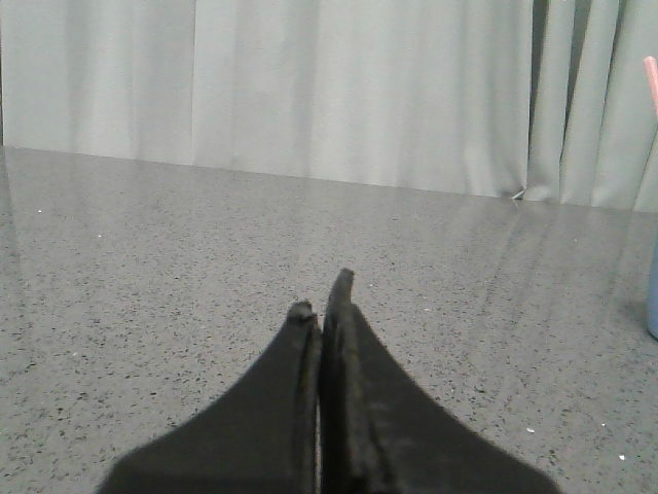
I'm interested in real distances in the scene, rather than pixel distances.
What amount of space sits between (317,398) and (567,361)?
0.293 m

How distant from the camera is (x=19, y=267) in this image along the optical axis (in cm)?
39.3

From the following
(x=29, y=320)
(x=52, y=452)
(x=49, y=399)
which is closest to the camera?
(x=52, y=452)

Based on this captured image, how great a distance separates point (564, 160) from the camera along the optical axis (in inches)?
31.04

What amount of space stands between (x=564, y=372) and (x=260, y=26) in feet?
1.982

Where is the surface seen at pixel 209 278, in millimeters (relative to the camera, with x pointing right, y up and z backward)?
(-97, -44, -406)

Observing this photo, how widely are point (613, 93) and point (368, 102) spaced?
0.366 m

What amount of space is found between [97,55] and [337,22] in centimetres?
35.4

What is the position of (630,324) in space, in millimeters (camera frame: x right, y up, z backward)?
(238, -79, -402)

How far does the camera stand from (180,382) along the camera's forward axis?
10.82 inches

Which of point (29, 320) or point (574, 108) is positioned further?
point (574, 108)

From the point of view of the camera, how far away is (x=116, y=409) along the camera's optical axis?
0.817 feet

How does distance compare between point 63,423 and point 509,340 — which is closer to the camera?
point 63,423

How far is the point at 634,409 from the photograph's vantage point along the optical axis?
0.293 metres

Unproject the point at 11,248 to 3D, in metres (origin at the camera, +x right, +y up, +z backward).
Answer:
(-0.267, -0.020, -0.427)

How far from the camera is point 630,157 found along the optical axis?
78.4 centimetres

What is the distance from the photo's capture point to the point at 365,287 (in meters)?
0.419

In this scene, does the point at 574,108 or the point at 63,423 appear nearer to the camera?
the point at 63,423

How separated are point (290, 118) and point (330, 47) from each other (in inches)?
4.66

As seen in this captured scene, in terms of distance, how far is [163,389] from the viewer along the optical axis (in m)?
0.268

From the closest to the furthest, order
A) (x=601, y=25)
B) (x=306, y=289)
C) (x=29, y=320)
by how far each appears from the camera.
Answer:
(x=29, y=320) < (x=306, y=289) < (x=601, y=25)

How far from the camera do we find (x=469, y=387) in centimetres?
29.7

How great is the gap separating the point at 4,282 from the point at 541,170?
71.4 cm
